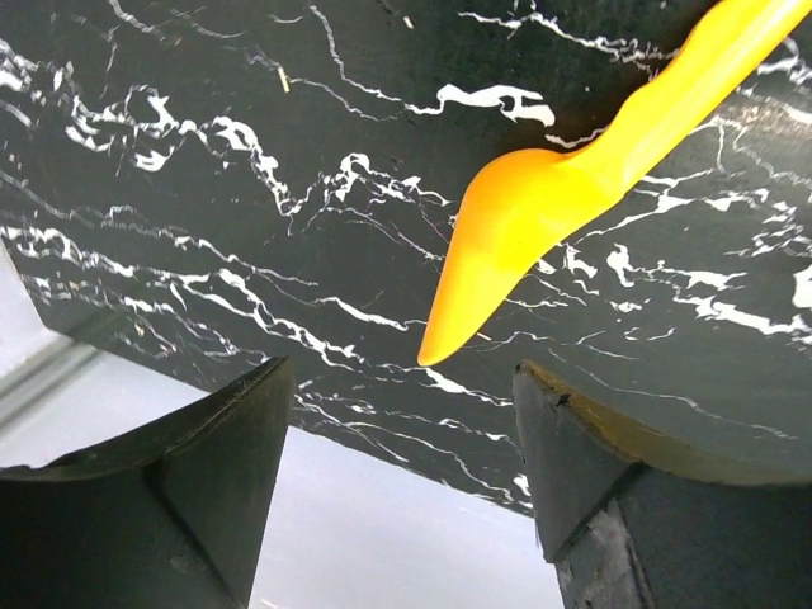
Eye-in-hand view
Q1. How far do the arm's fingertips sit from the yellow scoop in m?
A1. approximately 0.087 m

